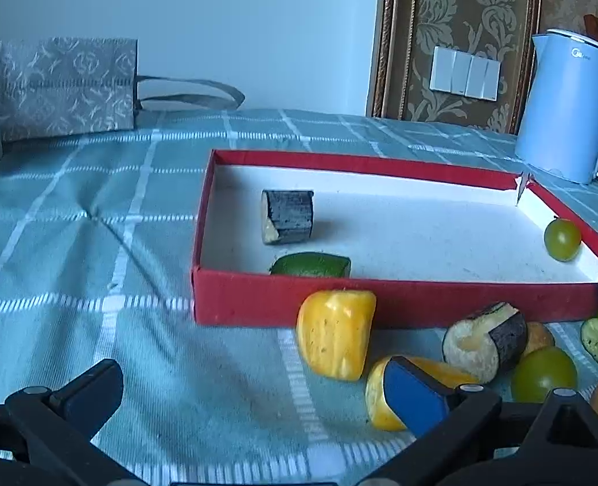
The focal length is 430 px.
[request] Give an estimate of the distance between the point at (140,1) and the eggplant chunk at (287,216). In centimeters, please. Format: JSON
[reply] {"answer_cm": 61.0}
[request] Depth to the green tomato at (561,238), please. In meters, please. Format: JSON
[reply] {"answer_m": 0.309}
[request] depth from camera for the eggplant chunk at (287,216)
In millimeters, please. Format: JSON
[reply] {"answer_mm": 270}
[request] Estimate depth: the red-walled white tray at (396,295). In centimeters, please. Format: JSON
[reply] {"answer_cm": 20.9}
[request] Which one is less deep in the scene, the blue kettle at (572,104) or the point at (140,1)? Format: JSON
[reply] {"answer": "blue kettle at (572,104)"}
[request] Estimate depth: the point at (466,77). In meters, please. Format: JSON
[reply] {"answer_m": 0.795}
